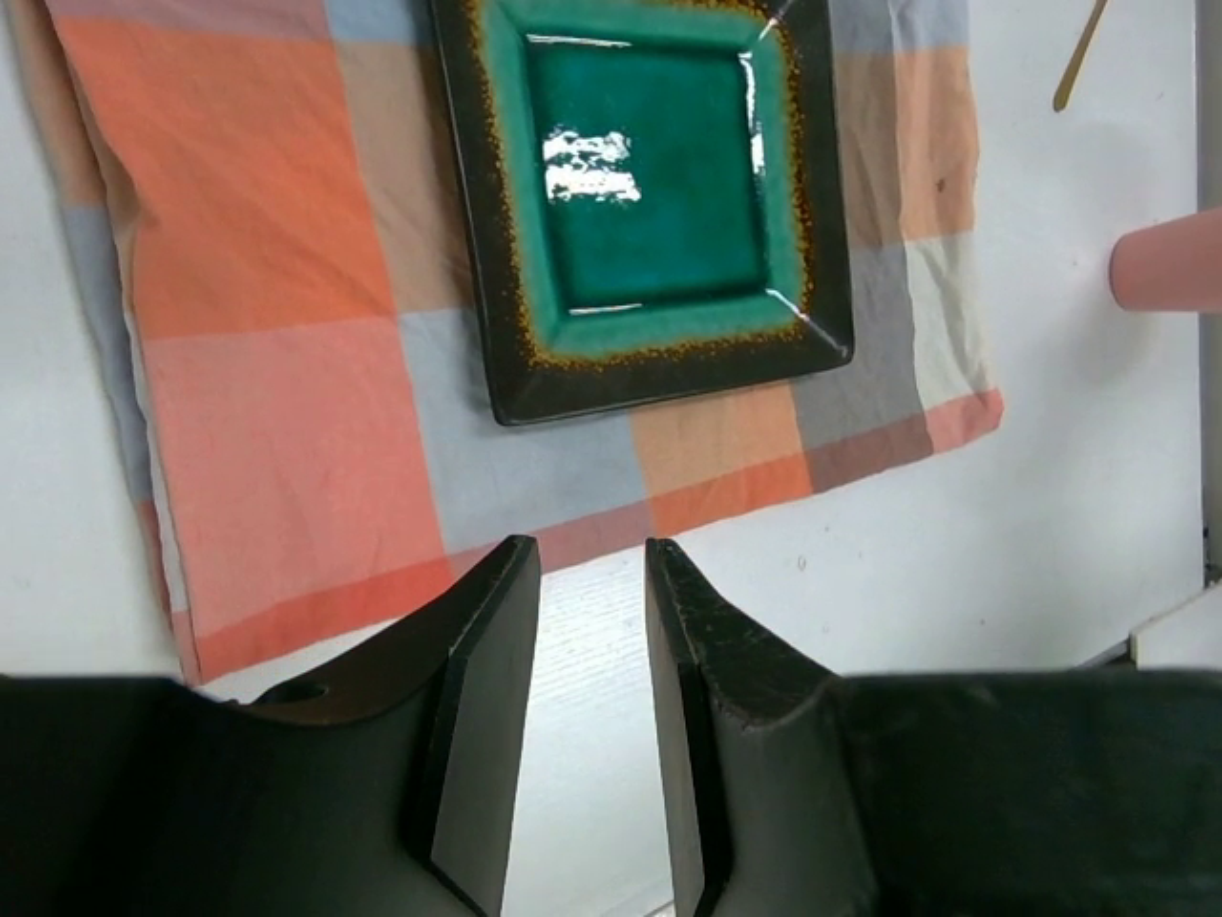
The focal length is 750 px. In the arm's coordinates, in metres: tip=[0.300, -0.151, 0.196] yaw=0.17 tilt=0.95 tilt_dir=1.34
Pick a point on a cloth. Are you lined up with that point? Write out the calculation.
Cloth: at (289, 365)
Going straight down, the gripper lands at: (393, 495)
Error right in the picture ≈ -0.039 m
Error up in the picture ≈ 0.051 m
Picture right, in the arm's axes = (cos(yaw), sin(yaw)) = (cos(0.17), sin(0.17)) = (0.986, 0.169)
Picture up, in the arm's axes = (-sin(yaw), cos(yaw)) = (-0.169, 0.986)
Move = error right × picture right + error up × picture up = -0.039 × (0.986, 0.169) + 0.051 × (-0.169, 0.986) = (-0.047, 0.044) m
Goal = tip + move = (0.300, -0.151) + (-0.047, 0.044) = (0.253, -0.107) m
Length of the move = √((-0.047)² + 0.044²) = 0.064 m
Lined up (within 0.02 m)? 0.064 ≥ 0.02, so no
